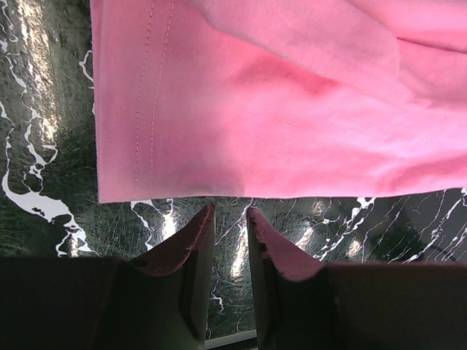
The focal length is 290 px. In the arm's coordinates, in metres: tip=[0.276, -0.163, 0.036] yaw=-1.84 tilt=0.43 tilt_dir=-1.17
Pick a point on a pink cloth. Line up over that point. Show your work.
Pink cloth: pixel (284, 98)
Going straight down, the gripper lands at: (222, 197)
Gap right in the picture ≈ 0.032 m
Gap up in the picture ≈ 0.054 m
Picture right, in the arm's axes = (cos(yaw), sin(yaw)) = (cos(-1.84), sin(-1.84)) = (-0.266, -0.964)
Picture up, in the arm's axes = (-sin(yaw), cos(yaw)) = (0.964, -0.266)
Move = gap right × picture right + gap up × picture up = 0.032 × (-0.266, -0.964) + 0.054 × (0.964, -0.266) = (0.044, -0.045) m
Target = tip + move = (0.276, -0.163) + (0.044, -0.045) = (0.320, -0.208) m
Distance to move = √(0.044² + (-0.045)²) = 0.063 m
Lined up before the move (within 0.02 m)? 0.063 ≥ 0.02, so no
